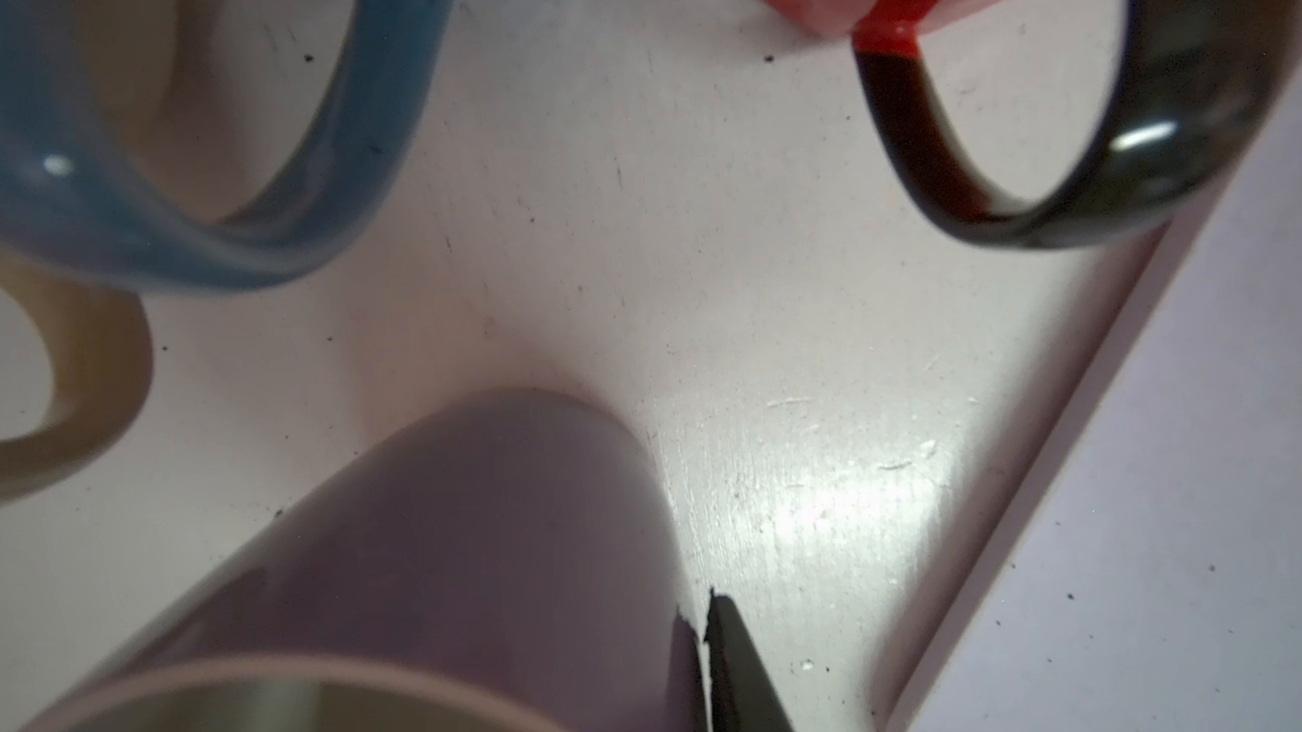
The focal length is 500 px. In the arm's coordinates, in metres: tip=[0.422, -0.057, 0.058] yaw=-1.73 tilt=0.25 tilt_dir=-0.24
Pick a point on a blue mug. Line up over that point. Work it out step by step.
Blue mug: at (109, 231)
Spot straight below the gripper: (668, 502)
Offset right in the image ≈ -0.045 m
Offset up in the image ≈ 0.070 m
Image right, in the arm's axes = (cos(yaw), sin(yaw)) = (cos(-1.73), sin(-1.73)) = (-0.159, -0.987)
Image up, in the arm's axes = (-sin(yaw), cos(yaw)) = (0.987, -0.159)
Move = offset right · image right + offset up · image up = -0.045 · (-0.159, -0.987) + 0.070 · (0.987, -0.159) = (0.076, 0.033) m
Goal = tip + move = (0.422, -0.057) + (0.076, 0.033) = (0.498, -0.024) m
Length of the move = √(0.076² + 0.033²) = 0.083 m
Lined up before the move (within 0.02 m)? 0.083 ≥ 0.02, so no
